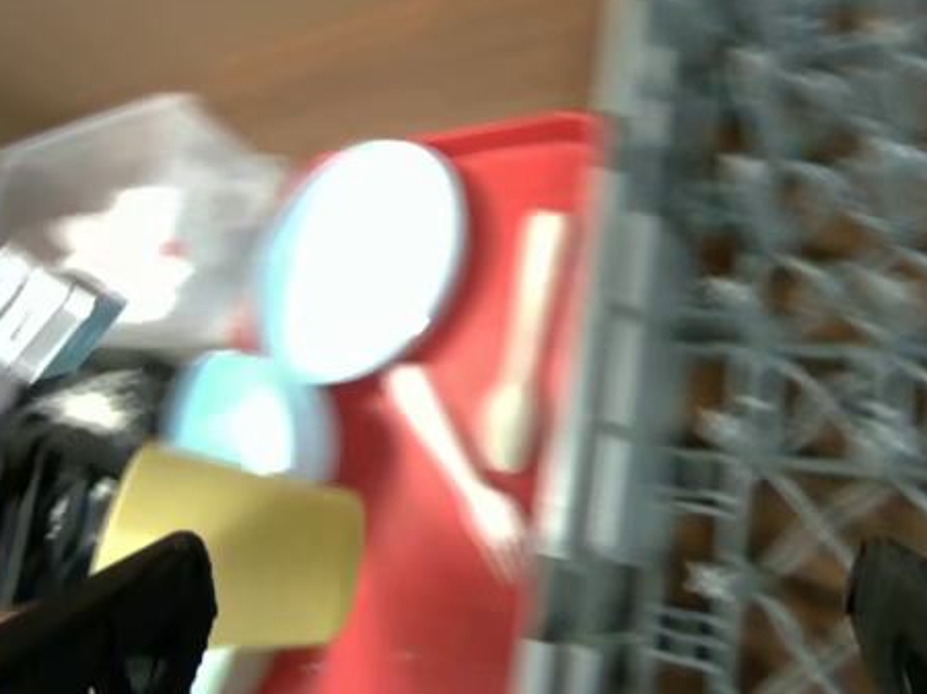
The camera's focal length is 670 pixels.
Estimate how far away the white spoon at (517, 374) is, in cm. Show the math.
Physical span ≈ 15.6 cm
Opposite edges: (498, 468), (551, 212)
Apparent span = sqrt((551 - 498)^2 + (468 - 212)^2) = 261 px
Depth = focal length * physical span / apparent span = 670 * 15.6 / 261 = 40.0 cm
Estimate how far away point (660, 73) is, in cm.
33.8
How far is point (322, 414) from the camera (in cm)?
43.7
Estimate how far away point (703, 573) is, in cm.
30.4
